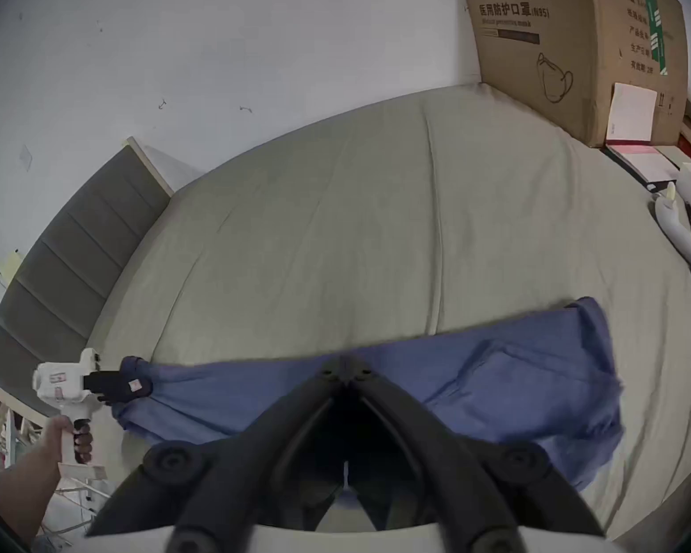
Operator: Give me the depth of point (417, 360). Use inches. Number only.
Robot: 9.2
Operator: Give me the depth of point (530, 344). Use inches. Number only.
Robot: 7.9
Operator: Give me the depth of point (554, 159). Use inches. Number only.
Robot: 13.0
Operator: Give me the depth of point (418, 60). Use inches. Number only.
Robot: 25.7
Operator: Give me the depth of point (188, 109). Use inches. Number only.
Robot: 29.4
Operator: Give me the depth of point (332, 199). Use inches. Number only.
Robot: 18.0
